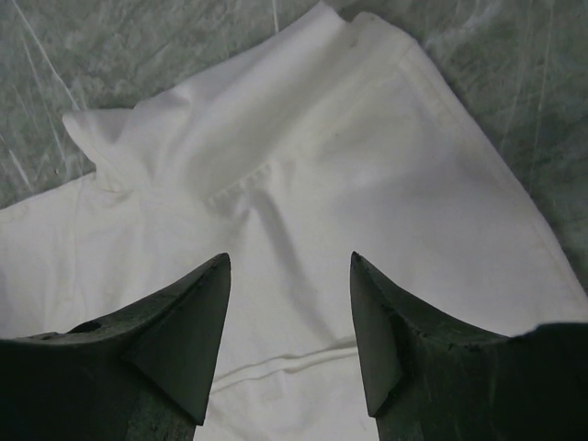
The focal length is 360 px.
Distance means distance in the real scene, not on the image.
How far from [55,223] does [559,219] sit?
1.196ft

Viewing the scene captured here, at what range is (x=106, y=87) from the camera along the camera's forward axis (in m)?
0.245

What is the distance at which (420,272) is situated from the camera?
20.2 centimetres

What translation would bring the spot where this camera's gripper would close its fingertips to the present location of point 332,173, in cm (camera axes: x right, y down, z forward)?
(2.2, -4.4, 5.4)

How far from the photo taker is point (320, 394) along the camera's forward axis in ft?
0.844

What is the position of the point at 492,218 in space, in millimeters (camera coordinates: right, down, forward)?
(95, 0, 179)

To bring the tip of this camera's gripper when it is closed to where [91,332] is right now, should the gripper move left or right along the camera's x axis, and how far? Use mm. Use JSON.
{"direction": "left", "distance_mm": 37}

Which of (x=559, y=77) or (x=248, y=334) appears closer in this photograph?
(x=559, y=77)

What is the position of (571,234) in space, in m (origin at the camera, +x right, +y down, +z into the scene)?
(0.127, 0.008, 0.168)

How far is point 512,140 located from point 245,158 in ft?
0.468

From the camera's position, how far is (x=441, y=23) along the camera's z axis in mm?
162

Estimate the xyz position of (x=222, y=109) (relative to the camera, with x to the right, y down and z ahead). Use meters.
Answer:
(-0.047, -0.065, 0.216)

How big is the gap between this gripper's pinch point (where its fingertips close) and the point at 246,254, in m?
0.100

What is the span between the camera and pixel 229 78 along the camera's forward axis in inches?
8.20

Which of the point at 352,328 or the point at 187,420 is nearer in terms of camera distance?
the point at 187,420

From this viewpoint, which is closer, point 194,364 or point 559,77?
point 194,364

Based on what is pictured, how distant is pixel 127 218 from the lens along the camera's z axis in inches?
10.85

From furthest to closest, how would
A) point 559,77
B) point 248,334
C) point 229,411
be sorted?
1. point 229,411
2. point 248,334
3. point 559,77

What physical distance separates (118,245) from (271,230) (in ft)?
0.468

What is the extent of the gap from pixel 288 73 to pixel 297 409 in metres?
0.235

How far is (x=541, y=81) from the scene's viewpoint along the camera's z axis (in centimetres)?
15.5

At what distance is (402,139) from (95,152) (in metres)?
0.208

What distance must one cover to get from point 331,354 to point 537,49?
0.667 feet

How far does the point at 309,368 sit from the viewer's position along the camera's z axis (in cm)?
25.4

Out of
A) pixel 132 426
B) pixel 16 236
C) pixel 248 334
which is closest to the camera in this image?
pixel 132 426

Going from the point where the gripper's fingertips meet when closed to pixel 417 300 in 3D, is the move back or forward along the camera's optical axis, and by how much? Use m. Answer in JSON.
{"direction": "back", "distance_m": 0.053}

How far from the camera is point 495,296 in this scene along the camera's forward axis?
19.0cm
